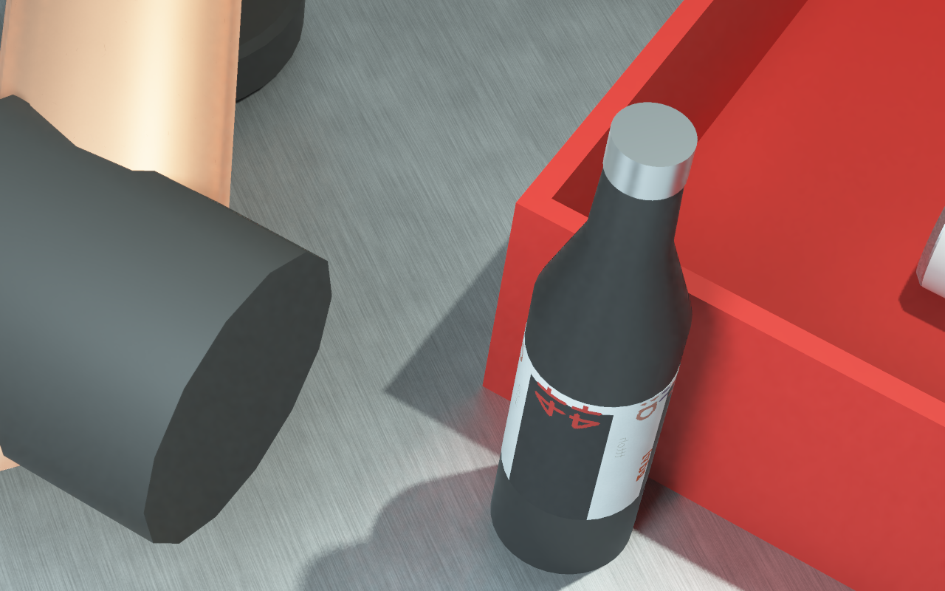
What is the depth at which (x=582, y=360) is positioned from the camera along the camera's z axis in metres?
0.856

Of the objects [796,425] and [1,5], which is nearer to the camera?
[796,425]

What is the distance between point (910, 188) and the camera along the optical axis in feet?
3.660

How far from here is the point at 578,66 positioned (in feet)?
3.766

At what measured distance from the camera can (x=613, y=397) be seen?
869mm

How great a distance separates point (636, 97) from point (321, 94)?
0.658 ft

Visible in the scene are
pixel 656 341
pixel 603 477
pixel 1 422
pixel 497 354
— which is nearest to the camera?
pixel 1 422

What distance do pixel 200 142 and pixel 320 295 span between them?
64 mm

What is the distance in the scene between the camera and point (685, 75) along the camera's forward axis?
1032 millimetres

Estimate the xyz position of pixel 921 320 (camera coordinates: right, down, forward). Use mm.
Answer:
(202, 11, 1064)

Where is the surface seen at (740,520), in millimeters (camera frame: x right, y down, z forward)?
(112, 94, 983)

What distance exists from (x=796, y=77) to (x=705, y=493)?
0.262 metres

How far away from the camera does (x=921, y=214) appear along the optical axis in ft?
3.628

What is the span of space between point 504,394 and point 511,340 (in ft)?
0.119

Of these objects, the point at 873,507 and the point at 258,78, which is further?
the point at 258,78

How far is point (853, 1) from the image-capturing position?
119.4cm

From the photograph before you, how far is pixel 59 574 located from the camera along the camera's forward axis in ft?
3.074
